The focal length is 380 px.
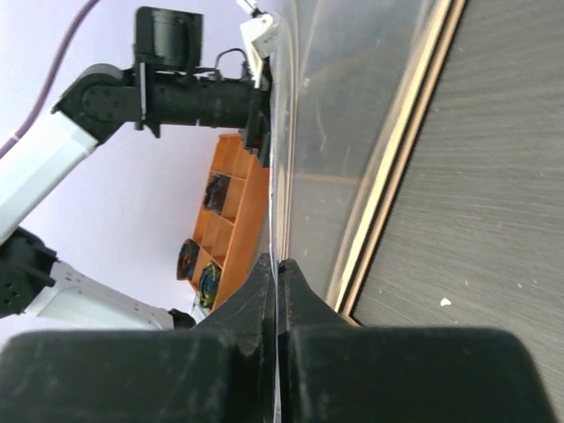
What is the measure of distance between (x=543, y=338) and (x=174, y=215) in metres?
0.772

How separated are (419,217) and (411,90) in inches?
5.61

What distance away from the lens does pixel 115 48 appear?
2.561ft

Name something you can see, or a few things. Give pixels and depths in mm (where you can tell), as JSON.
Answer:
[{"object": "frame rail", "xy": [397, 167], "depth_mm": 416}, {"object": "pane", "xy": [331, 88]}]

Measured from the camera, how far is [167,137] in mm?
855

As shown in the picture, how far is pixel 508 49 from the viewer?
33.6cm

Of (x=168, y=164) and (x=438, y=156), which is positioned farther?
(x=168, y=164)

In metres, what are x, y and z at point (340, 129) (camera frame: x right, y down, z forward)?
(0.084, -0.116, 0.544)

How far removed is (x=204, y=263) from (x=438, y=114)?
0.557m

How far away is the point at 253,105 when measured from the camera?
43.4 centimetres

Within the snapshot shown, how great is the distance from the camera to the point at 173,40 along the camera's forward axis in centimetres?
38.7

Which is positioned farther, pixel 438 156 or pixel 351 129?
pixel 351 129

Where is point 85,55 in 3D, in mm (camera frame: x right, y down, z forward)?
(-390, -311, 760)

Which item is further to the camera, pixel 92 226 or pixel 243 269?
pixel 92 226

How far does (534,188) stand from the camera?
29.0 centimetres

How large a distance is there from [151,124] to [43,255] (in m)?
0.226

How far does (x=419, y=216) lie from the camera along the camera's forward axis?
383 millimetres

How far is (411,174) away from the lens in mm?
406
